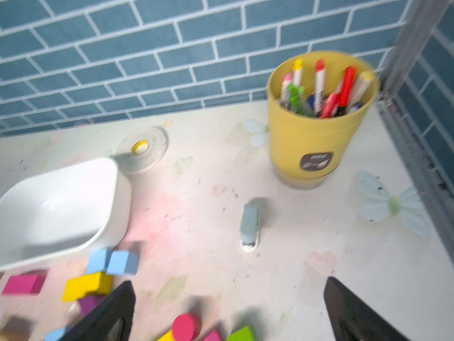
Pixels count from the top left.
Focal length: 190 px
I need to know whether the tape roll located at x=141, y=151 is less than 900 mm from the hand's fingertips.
Yes
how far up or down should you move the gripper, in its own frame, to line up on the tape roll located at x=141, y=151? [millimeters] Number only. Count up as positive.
-64
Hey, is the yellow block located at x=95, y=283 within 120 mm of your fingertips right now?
No
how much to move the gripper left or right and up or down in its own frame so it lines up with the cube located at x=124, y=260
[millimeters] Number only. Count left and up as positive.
(160, -155)
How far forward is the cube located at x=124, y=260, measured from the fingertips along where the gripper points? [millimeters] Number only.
152
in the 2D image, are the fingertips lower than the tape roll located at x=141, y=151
Yes
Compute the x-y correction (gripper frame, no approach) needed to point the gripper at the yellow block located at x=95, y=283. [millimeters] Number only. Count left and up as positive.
(199, -178)
